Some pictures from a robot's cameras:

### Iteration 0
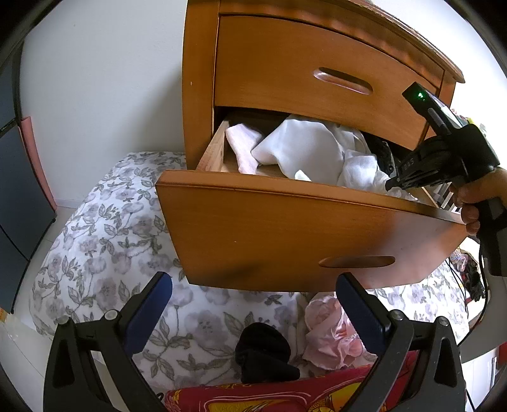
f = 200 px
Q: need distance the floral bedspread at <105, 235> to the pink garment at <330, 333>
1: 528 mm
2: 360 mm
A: 1

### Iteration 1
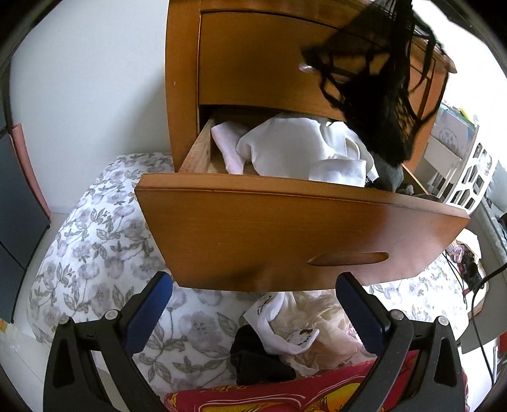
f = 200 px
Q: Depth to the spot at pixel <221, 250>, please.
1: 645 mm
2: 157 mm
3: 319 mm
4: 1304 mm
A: 2
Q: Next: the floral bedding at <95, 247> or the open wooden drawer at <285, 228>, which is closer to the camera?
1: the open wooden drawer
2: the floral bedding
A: 1
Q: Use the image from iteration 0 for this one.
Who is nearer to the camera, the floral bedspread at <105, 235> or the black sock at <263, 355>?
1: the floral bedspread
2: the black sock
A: 2
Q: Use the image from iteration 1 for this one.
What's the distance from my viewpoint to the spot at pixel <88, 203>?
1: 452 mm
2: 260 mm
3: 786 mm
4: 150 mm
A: 1
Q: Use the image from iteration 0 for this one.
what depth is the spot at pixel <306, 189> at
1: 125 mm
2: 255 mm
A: 1
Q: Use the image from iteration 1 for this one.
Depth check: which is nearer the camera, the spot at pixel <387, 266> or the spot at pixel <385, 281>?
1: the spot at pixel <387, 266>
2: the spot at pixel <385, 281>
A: 1
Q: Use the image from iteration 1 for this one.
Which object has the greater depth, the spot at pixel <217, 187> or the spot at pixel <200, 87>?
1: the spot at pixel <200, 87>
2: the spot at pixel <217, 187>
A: 1
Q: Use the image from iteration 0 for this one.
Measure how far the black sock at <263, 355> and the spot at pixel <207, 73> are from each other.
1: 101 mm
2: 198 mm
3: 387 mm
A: 3
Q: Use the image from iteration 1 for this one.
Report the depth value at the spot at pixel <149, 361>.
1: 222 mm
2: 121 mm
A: 1
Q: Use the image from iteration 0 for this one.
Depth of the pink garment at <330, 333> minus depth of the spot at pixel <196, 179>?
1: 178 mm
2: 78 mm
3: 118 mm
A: 3
